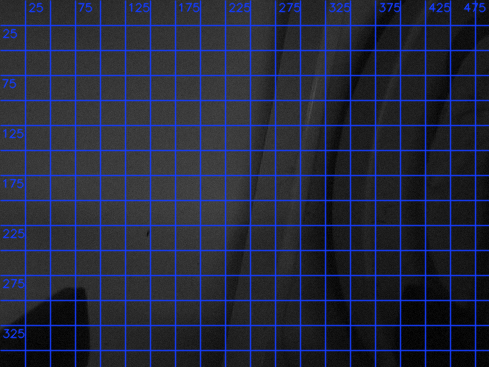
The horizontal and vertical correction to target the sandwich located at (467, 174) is 9.7cm right and 1.3cm up.
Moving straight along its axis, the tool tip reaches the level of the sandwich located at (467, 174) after 8.3cm.
